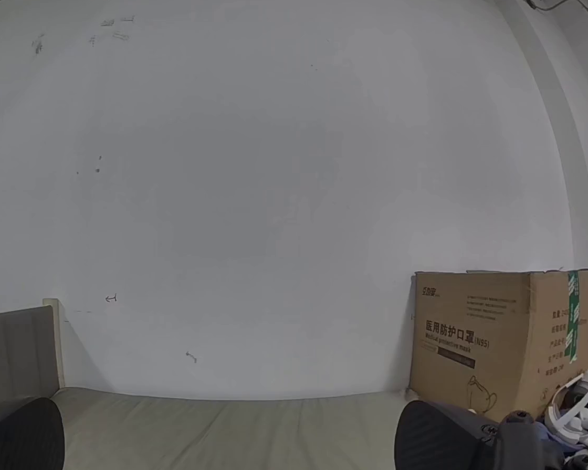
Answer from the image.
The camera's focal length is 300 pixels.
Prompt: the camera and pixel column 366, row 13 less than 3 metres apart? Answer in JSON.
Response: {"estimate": true}

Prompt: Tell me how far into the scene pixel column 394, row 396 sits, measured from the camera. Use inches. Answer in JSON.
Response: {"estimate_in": 41}

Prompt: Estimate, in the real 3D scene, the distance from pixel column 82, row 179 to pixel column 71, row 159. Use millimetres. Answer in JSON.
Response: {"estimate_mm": 124}

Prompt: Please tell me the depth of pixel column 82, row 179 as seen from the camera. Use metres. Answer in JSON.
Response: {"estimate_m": 1.04}

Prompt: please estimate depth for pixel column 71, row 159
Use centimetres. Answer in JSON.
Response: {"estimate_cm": 104}

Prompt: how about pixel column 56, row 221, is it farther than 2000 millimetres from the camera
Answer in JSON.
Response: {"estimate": false}

